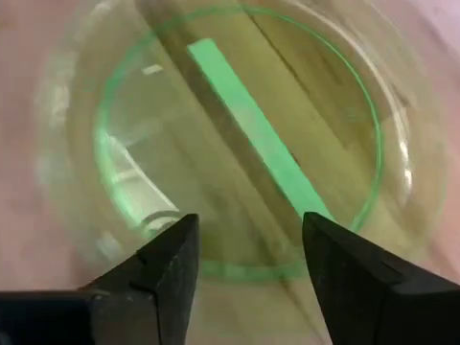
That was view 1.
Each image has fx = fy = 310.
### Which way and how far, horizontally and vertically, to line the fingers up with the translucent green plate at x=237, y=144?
left 0.2 in, up 0.9 in

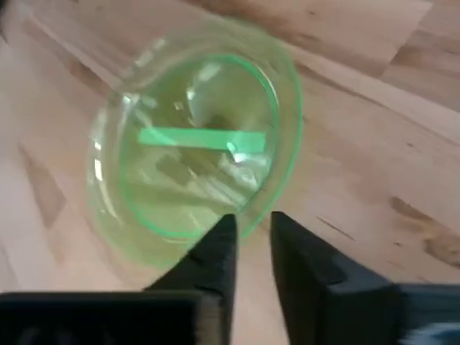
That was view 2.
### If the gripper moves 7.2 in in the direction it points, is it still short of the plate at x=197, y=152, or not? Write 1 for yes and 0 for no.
0

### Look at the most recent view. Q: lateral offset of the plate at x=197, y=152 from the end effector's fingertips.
left 1.1 in

